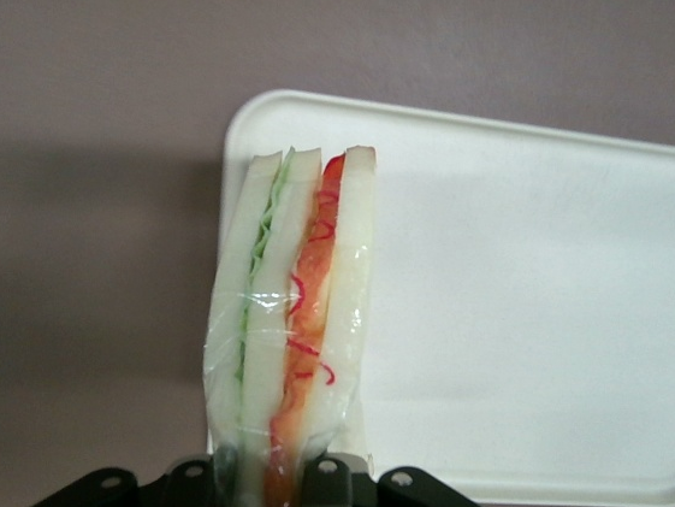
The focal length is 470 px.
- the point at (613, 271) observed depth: 31.6 centimeters.
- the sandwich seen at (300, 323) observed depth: 13.2 centimeters.
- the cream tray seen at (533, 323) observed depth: 32.1 centimeters.
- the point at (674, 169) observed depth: 30.0 centimeters.
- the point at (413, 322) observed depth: 31.3 centimeters.
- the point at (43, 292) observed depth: 29.0 centimeters.
